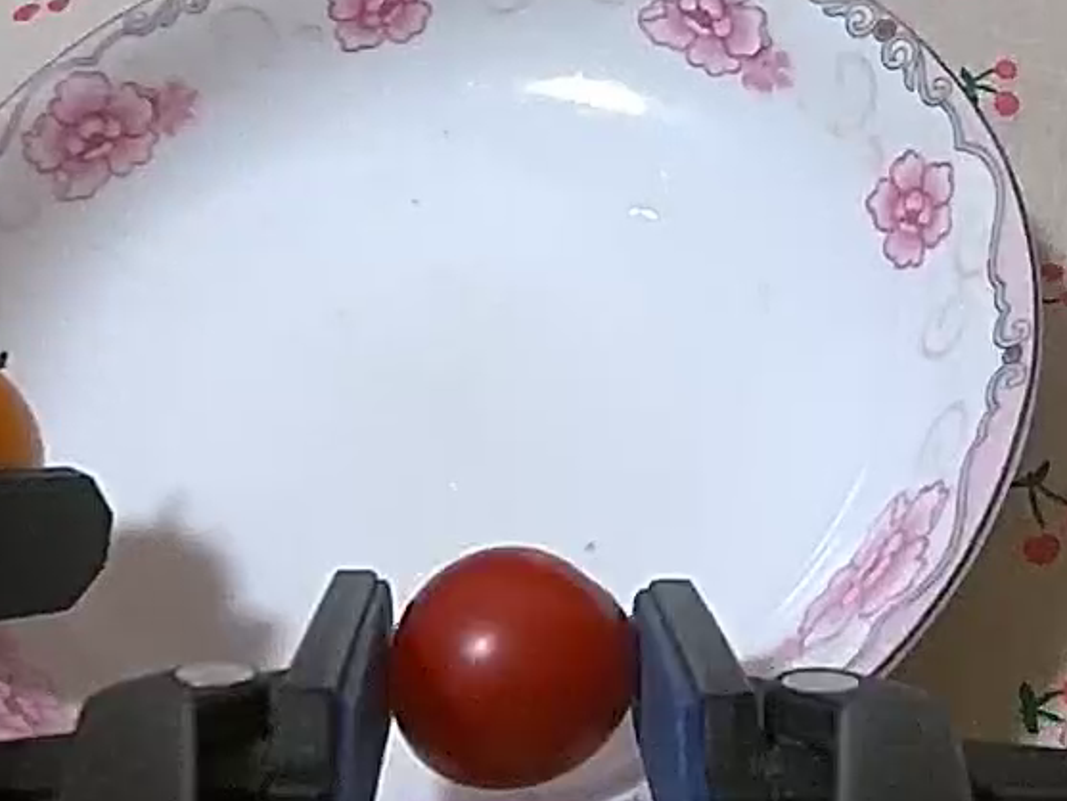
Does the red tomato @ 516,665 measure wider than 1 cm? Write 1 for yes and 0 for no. 1
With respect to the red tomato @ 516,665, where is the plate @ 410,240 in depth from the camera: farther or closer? farther
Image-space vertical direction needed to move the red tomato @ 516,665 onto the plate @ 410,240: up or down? up
